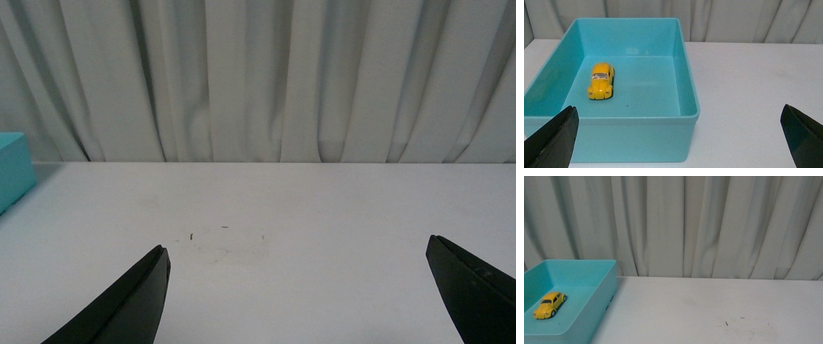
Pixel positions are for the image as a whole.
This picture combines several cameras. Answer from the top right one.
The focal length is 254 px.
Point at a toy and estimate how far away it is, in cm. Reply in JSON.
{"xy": [601, 80], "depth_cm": 47.6}
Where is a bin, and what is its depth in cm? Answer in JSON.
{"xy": [688, 89], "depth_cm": 36.3}
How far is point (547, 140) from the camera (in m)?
0.08
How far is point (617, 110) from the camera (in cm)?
46.0
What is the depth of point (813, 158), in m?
0.08
